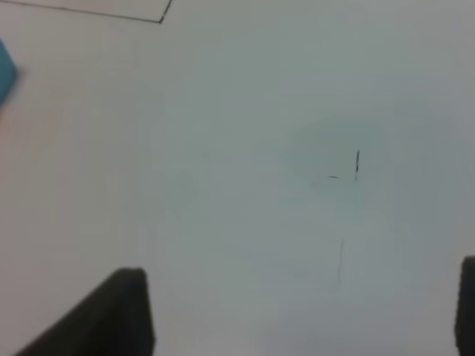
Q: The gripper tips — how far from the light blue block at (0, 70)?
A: Looks like 40.0 cm.
